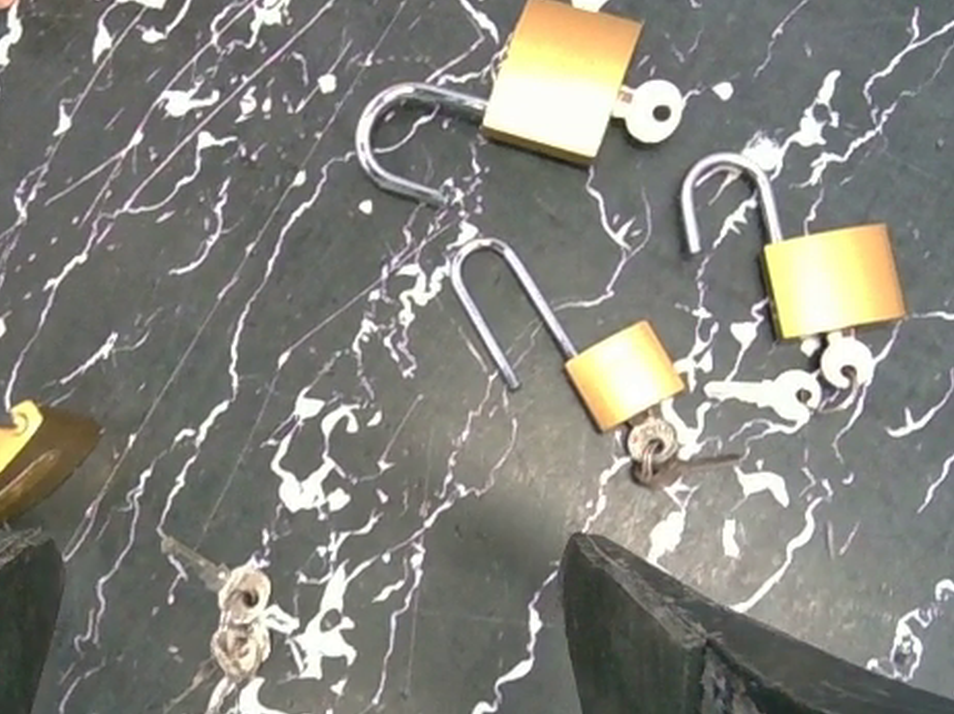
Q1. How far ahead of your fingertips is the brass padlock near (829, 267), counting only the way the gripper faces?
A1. 0.137 m

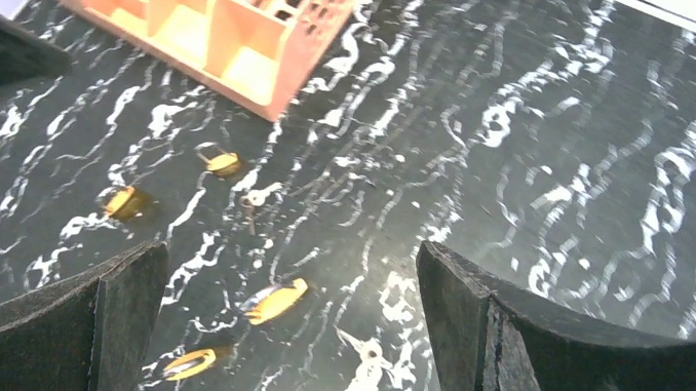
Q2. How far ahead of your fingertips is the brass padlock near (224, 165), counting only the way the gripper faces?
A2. 0.222 m

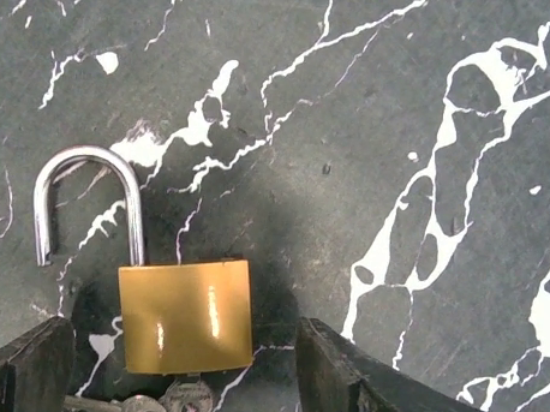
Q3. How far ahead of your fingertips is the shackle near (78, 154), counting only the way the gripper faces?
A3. 0.037 m

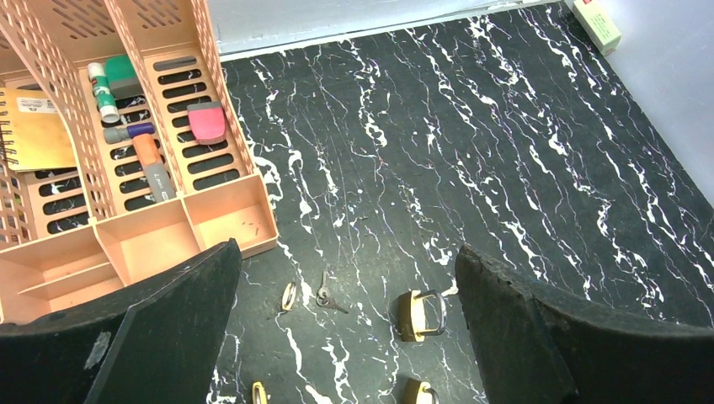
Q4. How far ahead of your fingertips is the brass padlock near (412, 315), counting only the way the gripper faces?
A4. 0.088 m

